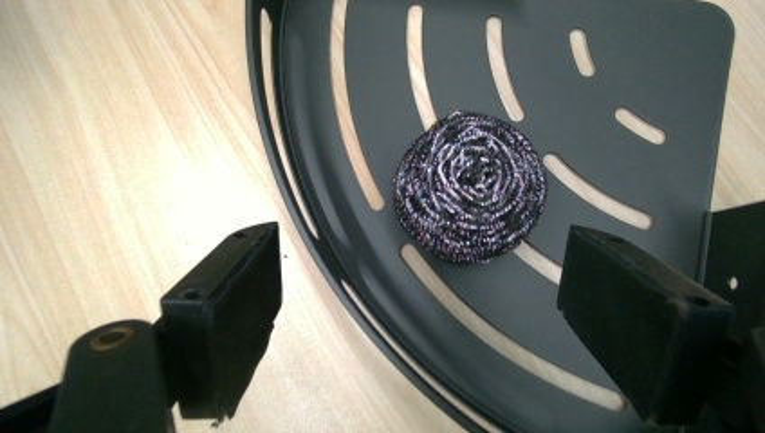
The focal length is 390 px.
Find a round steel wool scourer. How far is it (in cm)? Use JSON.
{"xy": [468, 181], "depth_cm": 15.0}
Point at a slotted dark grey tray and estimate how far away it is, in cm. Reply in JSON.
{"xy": [466, 331], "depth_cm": 18.0}
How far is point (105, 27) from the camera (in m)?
0.22
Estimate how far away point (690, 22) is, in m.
0.19
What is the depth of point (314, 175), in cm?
19.5
